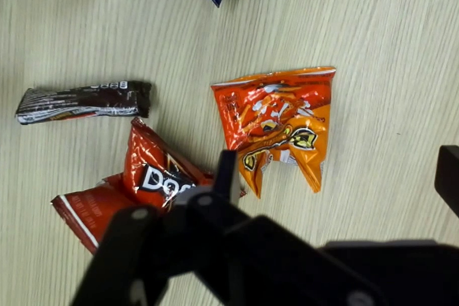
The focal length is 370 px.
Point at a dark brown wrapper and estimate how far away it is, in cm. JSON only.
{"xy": [84, 102], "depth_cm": 34.3}
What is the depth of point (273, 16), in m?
0.357
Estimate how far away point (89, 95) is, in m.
0.345
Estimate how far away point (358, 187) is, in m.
0.397
